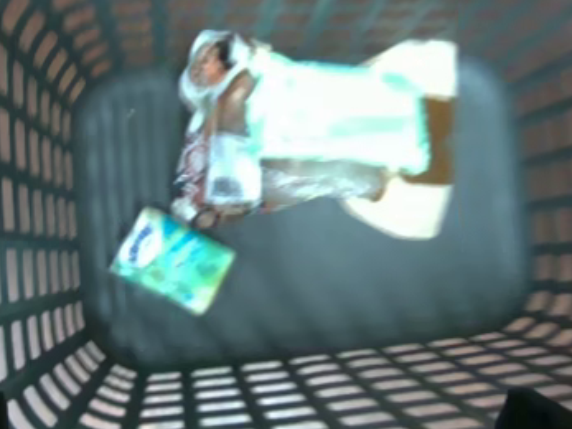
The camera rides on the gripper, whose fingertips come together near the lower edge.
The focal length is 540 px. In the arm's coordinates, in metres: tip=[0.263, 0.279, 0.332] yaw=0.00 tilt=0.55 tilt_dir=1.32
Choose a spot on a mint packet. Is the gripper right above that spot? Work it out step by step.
Mint packet: pixel (172, 261)
Going straight down, the gripper lands at: (181, 299)
Gap right in the image ≈ -0.007 m
Gap up in the image ≈ 0.026 m
Image right, in the arm's axes = (cos(yaw), sin(yaw)) = (cos(0.00), sin(0.00)) = (1.000, 0.000)
Image up, in the arm's axes = (-sin(yaw), cos(yaw)) = (0.000, 1.000)
Move = gap right × image right + gap up × image up = -0.007 × (1.000, 0.000) + 0.026 × (0.000, 1.000) = (-0.007, 0.026) m
Goal = tip + move = (0.263, 0.279) + (-0.007, 0.026) = (0.256, 0.305) m
Length of the move = √((-0.007)² + 0.026²) = 0.027 m
Lined up (within 0.02 m)? 0.027 ≥ 0.02, so no
